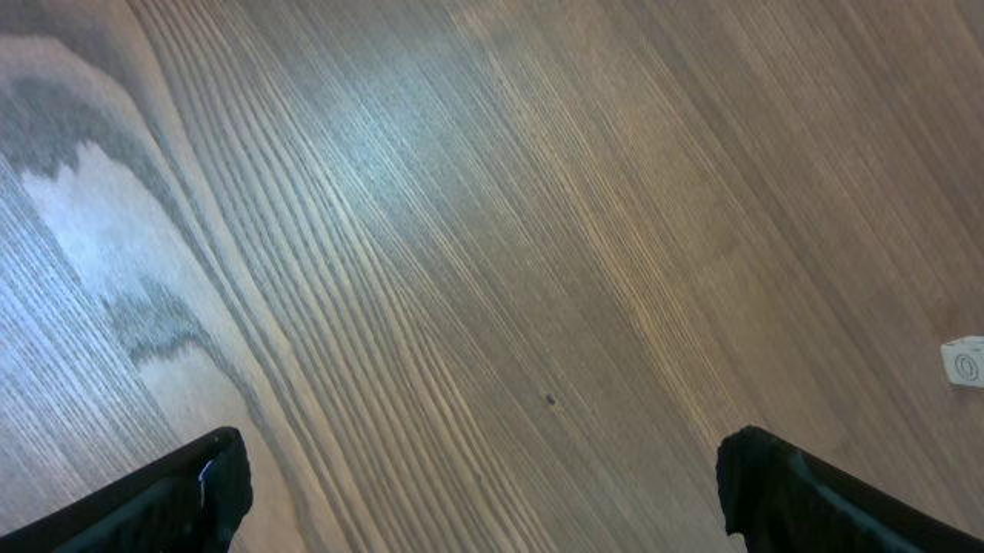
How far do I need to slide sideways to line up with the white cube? right: 34.6 centimeters
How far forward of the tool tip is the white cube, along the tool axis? 23.3 centimeters
